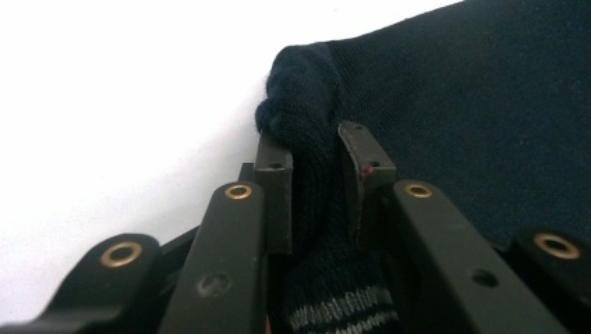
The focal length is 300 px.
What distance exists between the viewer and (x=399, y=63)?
13.4cm

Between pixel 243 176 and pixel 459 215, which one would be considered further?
pixel 243 176

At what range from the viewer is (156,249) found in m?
0.06

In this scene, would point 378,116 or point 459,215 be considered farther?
point 378,116

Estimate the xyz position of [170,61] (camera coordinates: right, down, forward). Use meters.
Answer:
(-0.055, -0.047, 0.133)

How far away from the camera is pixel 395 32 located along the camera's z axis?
140 millimetres

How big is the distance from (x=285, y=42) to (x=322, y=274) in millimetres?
111

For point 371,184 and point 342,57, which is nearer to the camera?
point 371,184

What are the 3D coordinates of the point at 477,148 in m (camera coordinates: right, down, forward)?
(0.080, -0.008, 0.132)

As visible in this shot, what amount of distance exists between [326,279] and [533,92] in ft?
0.45

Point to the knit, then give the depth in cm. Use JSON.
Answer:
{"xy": [474, 105], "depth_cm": 13.8}

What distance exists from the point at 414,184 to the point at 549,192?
0.09m

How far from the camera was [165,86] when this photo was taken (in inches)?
5.08

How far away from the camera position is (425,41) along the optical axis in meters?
0.14

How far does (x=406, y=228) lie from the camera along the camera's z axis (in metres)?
0.07

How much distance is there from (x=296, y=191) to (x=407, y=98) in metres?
0.07

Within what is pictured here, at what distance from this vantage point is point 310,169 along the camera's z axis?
94 millimetres

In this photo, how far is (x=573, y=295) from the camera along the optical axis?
1.98 inches
